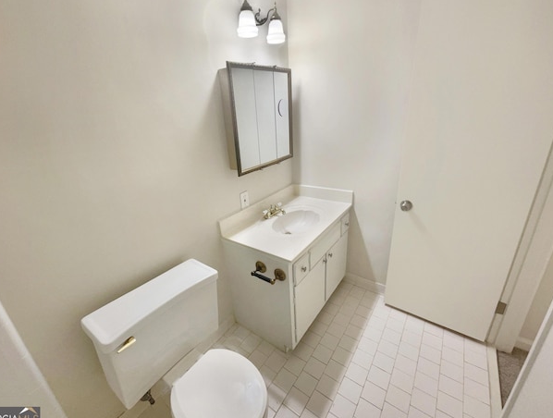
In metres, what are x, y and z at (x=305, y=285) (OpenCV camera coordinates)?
(0.17, 0.45, 1.47)

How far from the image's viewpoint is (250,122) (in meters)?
1.45

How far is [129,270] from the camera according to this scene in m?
1.11

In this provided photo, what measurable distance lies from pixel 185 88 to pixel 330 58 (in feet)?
3.35

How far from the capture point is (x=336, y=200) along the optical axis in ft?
6.50

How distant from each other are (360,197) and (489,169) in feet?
2.48

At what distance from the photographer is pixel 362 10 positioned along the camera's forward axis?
147cm

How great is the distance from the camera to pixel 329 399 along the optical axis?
53.5 inches

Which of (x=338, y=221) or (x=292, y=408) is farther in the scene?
(x=338, y=221)

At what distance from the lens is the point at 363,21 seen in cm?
149

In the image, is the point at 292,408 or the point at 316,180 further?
the point at 316,180

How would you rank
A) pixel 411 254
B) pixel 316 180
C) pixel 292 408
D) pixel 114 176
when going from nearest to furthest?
pixel 114 176 → pixel 292 408 → pixel 411 254 → pixel 316 180

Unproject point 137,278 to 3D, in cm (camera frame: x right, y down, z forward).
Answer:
(-65, 33, 114)

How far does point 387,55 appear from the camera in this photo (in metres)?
1.49

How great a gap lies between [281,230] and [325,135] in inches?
30.7

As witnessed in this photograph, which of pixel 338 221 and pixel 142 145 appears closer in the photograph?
pixel 142 145

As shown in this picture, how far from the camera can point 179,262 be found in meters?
1.32

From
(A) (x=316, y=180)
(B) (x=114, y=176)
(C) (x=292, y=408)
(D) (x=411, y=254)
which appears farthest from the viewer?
(A) (x=316, y=180)

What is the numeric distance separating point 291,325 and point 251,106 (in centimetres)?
129

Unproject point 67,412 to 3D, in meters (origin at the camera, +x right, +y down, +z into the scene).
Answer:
(-0.88, 0.85, 1.02)

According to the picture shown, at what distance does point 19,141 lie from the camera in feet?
2.44

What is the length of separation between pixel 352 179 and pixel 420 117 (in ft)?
1.98

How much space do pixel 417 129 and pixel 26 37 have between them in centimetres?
170
